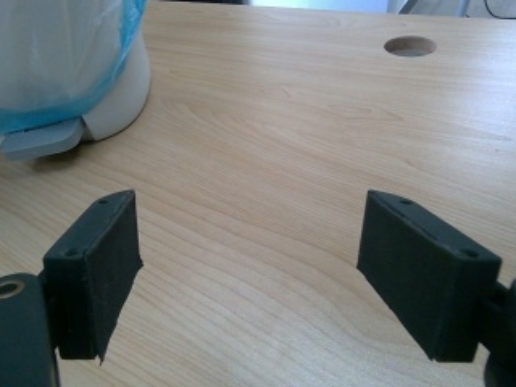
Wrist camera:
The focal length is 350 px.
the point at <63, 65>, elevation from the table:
8cm
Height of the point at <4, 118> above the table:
5cm
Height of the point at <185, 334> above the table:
0cm
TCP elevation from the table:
9cm
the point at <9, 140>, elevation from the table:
3cm
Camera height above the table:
18cm
